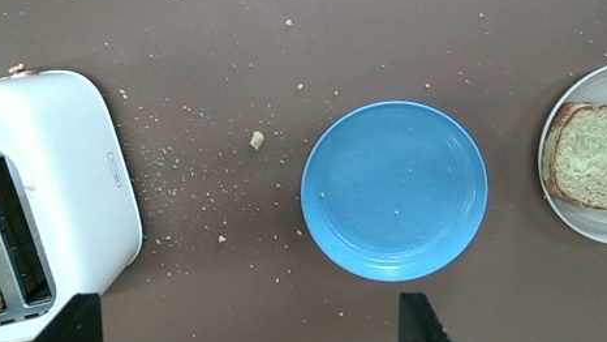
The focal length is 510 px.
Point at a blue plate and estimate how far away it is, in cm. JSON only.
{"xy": [394, 197], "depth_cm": 55.3}
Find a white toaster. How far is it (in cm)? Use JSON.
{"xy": [26, 139], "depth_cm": 40.2}
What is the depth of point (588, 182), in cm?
51.5
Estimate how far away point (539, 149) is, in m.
0.52
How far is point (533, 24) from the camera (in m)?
0.53
